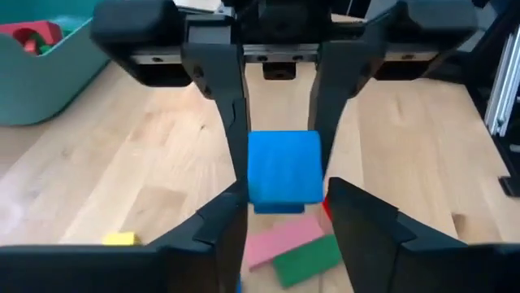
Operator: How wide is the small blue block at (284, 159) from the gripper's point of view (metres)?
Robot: 0.029 m.
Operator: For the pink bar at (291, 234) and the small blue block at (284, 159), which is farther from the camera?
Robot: The pink bar.
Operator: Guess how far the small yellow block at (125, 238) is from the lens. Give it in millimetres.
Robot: 227 mm.
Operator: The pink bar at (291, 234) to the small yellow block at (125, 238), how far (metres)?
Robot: 0.146 m.
